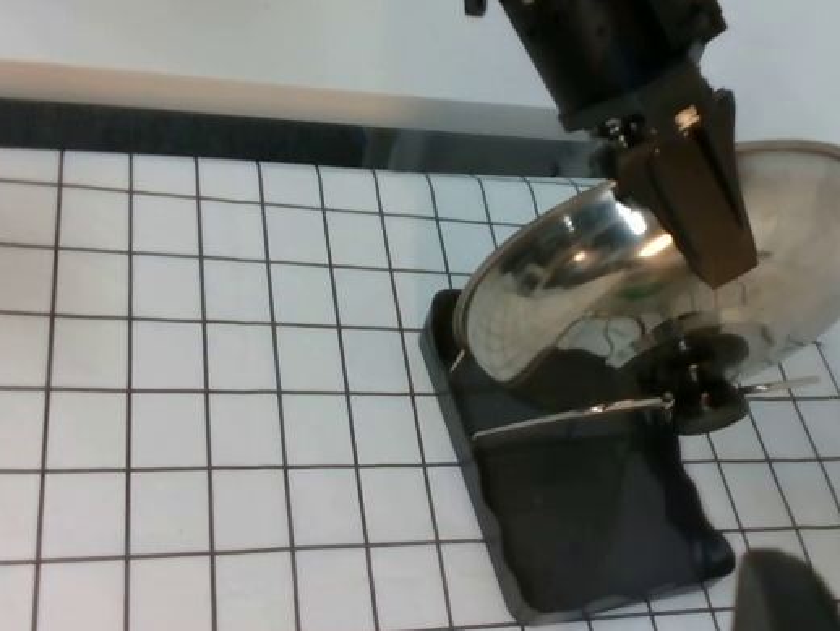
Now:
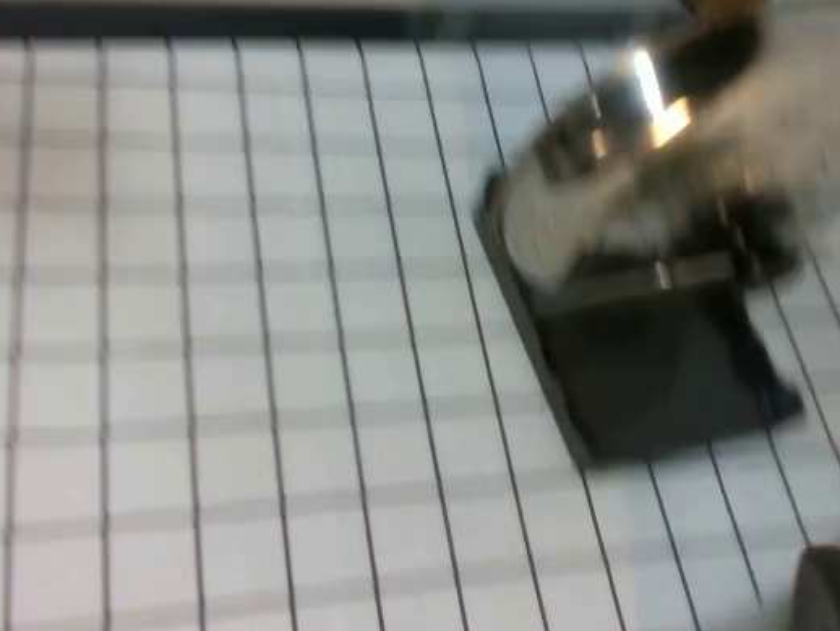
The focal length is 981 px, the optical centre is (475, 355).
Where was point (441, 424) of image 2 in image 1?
[381, 553]
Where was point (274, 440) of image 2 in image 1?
[211, 563]
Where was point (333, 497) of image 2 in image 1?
[265, 628]
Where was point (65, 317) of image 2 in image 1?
[6, 432]
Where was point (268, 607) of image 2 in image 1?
out of view
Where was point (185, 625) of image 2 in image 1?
out of view
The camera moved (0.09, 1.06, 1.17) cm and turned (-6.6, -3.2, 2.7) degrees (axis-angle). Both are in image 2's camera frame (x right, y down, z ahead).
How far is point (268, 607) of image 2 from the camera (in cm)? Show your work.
Same point in image 1: out of view, so can't triangulate
Depth by eye ≈ 47.0 cm
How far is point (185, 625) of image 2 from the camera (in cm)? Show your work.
Same point in image 1: out of view, so can't triangulate
Depth by eye ≈ 45.7 cm
